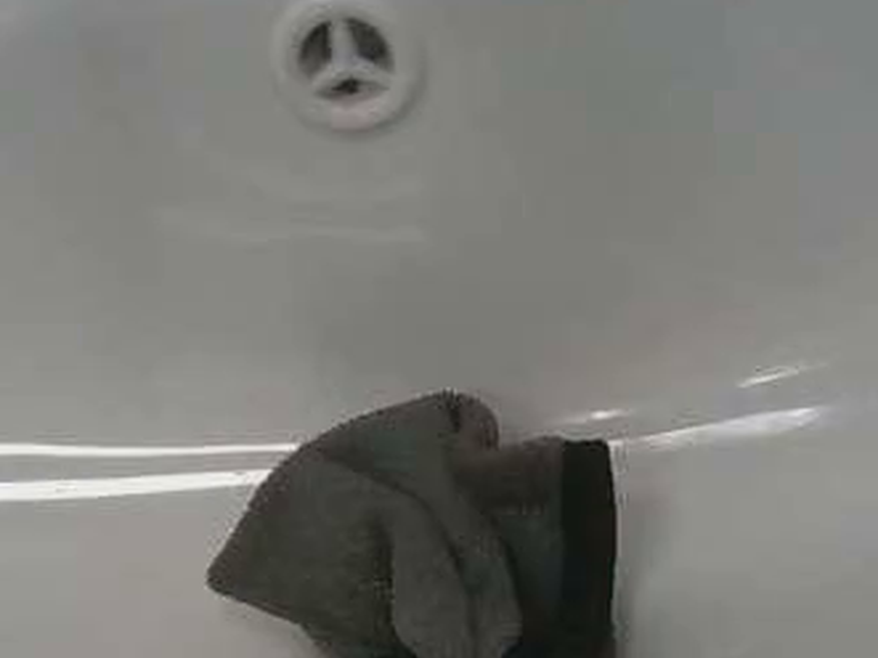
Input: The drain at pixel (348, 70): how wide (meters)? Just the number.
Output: 0.025
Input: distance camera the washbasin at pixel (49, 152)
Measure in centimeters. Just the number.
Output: 21.3
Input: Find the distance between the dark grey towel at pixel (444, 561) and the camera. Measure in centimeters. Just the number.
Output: 18.7
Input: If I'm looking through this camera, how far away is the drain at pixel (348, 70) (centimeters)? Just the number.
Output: 19.1
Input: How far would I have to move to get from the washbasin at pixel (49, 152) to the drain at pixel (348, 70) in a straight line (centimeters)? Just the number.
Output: 6.7
